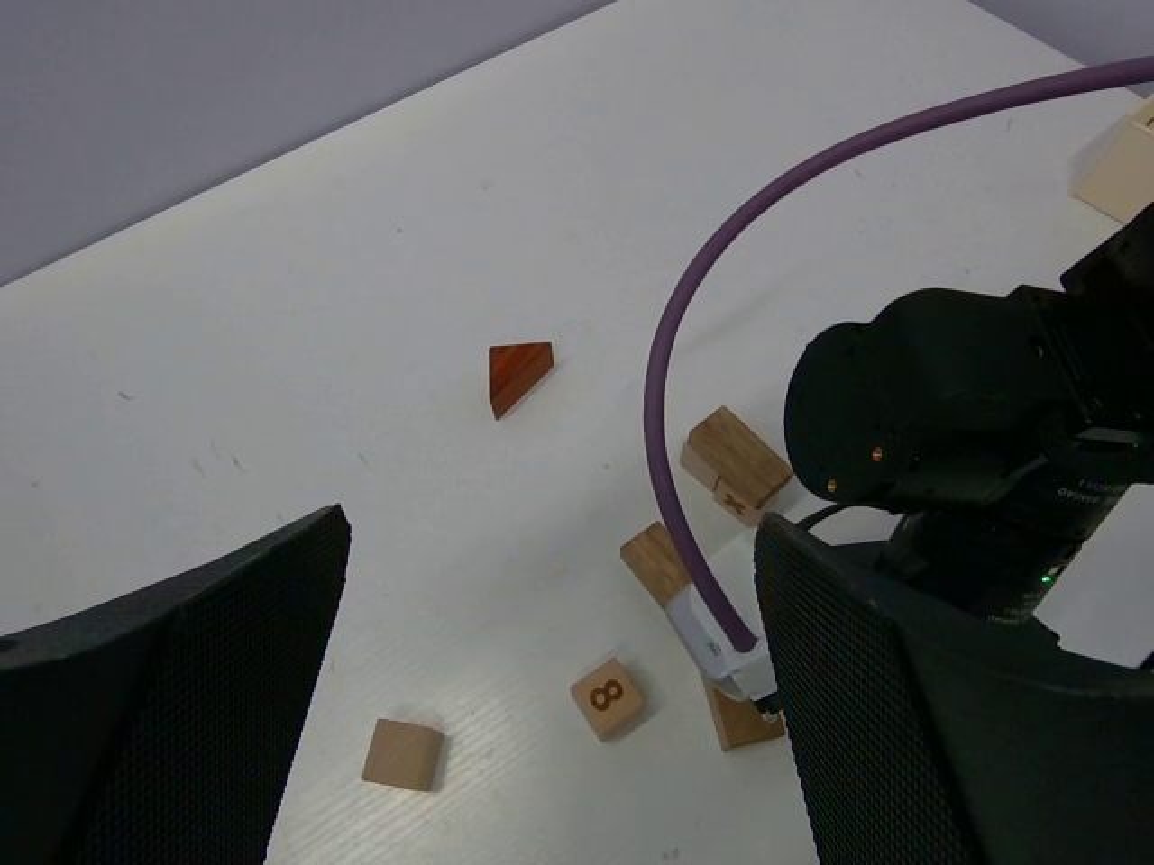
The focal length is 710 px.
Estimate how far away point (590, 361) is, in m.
0.506
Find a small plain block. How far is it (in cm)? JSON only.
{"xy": [406, 748], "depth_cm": 36.2}
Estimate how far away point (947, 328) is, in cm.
19.6
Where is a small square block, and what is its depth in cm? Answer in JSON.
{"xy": [610, 701], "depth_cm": 36.9}
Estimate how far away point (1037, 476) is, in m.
0.220
